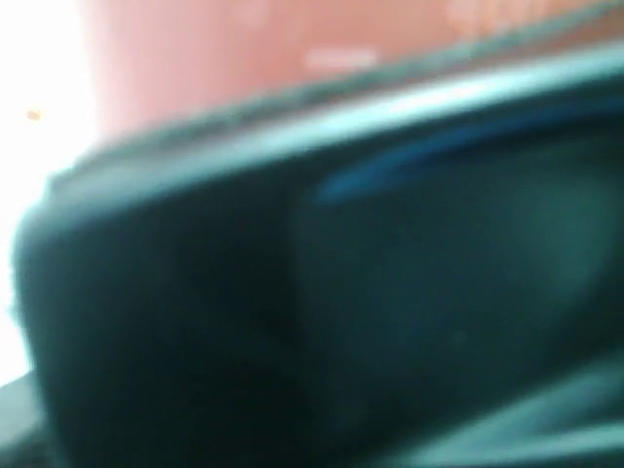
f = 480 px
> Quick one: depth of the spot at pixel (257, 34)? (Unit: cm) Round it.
The spot at pixel (257, 34) sits about 30 centimeters away.
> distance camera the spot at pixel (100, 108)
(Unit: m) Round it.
I'd say 0.27 meters.
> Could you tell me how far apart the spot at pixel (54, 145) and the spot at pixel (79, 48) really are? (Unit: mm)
It comes to 55 millimeters.
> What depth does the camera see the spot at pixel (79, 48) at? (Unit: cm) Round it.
Maybe 26 centimeters.
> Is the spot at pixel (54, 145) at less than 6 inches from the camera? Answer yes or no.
No
